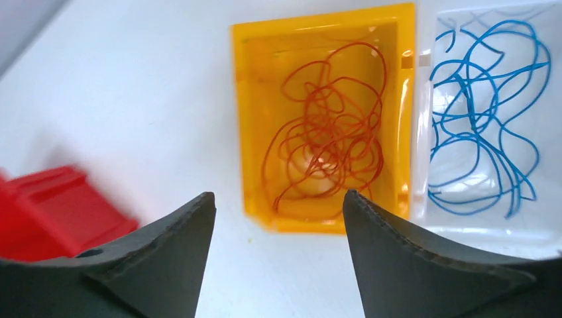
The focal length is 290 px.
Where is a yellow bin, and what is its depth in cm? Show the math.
Pixel: (317, 20)
Opposite edges: (239, 128), (411, 116)
Size in the image = sqrt((411 - 239)^2 + (128 - 116)^2) = 172 px
Physical size: about 11.7 cm
Depth = focal length * physical size / size in the image = 290 * 11.7 / 172 = 19.7 cm
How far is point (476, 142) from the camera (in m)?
0.241
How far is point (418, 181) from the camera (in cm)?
18.9
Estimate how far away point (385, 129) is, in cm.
22.5
